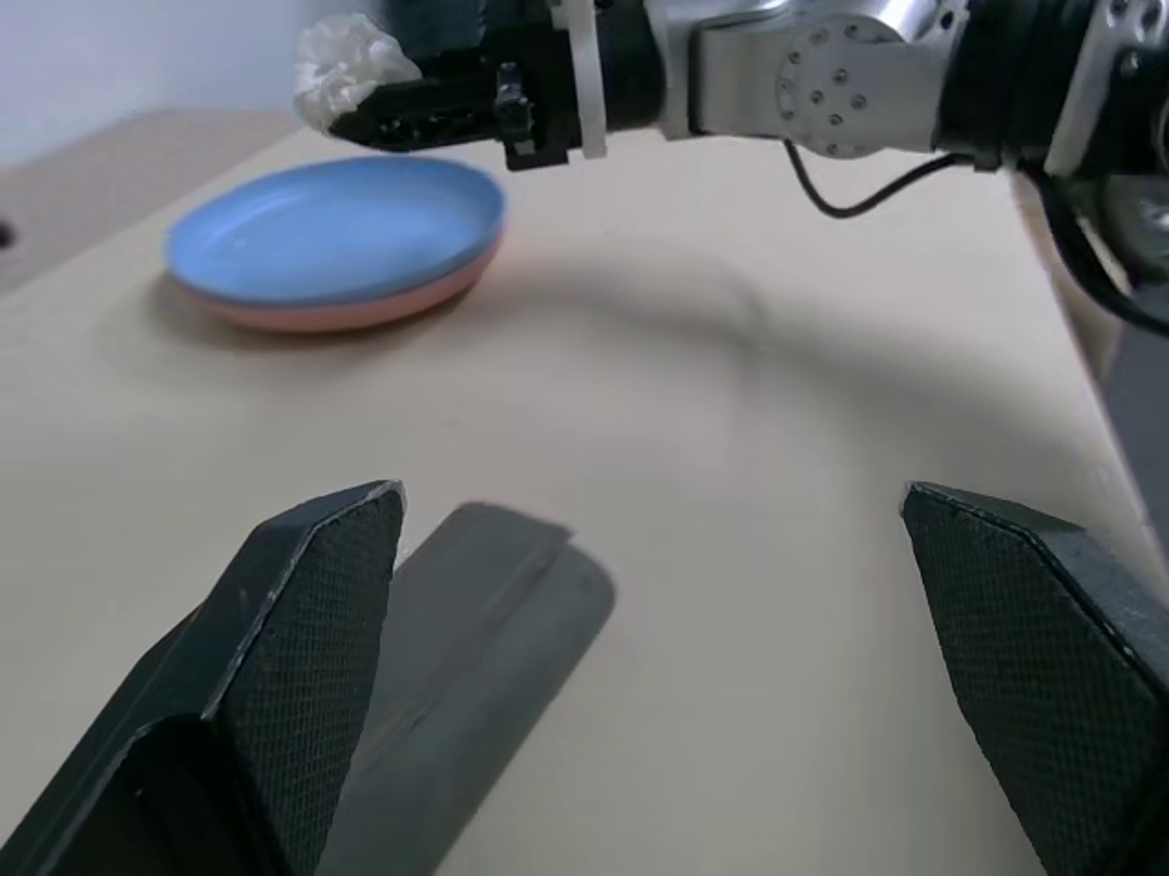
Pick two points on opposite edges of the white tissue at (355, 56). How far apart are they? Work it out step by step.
Real size ≈ 4.7 cm
Endpoints: (294, 93), (390, 36)
Apparent size = √((390 − 294)² + (93 − 36)²) = 112 px
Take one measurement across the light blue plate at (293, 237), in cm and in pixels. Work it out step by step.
Real size ≈ 20.2 cm
Endpoints: (166, 255), (503, 210)
Apparent size = √((503 − 166)² + (255 − 210)²) = 340 px
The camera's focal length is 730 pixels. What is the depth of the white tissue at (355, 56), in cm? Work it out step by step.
Depth = focal length × real size ÷ apparent size = 730 × 4.7 ÷ 112 = 30.6 cm
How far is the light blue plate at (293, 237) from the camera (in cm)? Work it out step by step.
Depth = focal length × real size ÷ apparent size = 730 × 20.2 ÷ 340 = 43.4 cm
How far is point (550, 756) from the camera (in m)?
0.201
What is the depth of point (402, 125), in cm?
30.4
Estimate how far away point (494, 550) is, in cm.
25.5
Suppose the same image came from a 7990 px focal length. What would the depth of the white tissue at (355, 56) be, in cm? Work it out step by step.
Depth = focal length × real size ÷ apparent size = 7990 × 4.7 ÷ 112 = 335.3 cm
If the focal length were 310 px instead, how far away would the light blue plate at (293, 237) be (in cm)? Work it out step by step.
Depth = focal length × real size ÷ apparent size = 310 × 20.2 ÷ 340 = 18.4 cm
